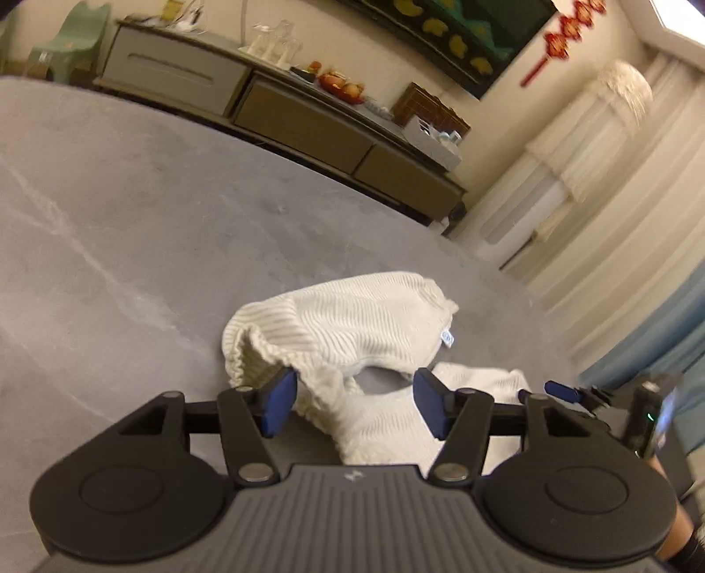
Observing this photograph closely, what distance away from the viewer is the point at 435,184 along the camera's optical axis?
1451 mm

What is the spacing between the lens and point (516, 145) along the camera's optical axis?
1700 mm

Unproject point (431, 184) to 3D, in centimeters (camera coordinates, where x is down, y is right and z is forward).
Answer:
(-55.4, 35.6, 144.7)

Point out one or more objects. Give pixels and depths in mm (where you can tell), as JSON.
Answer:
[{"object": "red ornament", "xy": [557, 44]}, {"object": "long low cabinet", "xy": [282, 115], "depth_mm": 1097}, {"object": "cream ribbed garment", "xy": [352, 322]}, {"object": "grey bedspread", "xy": [110, 212], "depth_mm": 188}]

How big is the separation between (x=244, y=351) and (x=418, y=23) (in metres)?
1.581

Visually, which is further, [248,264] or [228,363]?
[248,264]

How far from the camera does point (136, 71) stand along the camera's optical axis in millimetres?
816

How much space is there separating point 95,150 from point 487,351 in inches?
19.20

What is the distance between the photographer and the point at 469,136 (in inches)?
65.15

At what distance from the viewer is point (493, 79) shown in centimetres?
128.1

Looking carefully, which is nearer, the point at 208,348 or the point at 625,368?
the point at 208,348

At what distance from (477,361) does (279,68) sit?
1.194 metres

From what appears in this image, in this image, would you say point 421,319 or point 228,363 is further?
point 421,319

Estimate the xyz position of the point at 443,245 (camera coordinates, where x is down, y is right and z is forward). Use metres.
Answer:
(-0.097, 0.150, 0.540)

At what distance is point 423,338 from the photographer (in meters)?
0.291

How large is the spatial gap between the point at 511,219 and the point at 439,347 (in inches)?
64.83

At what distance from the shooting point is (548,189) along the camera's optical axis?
4.895 feet

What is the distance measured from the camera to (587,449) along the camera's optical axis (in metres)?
0.057
